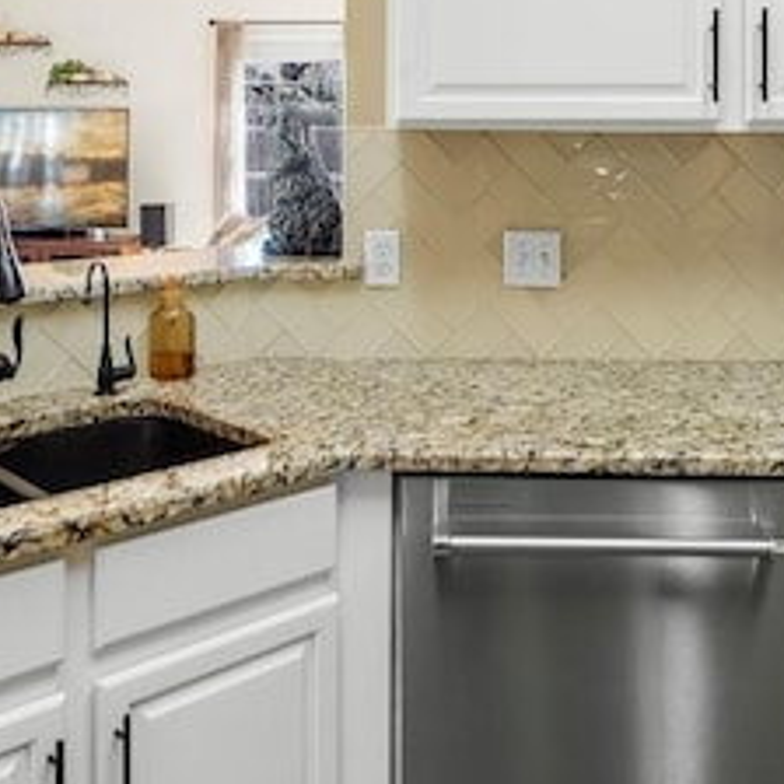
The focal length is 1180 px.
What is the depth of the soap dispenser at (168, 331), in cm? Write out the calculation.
Edges: (171, 278), (171, 382)
Physical size ≈ 18.9 cm
Size in the image = 382 − 278 = 104 px
Depth = focal length × physical size ÷ size in the image = 1180 × 18.9 ÷ 104 = 214.4 cm
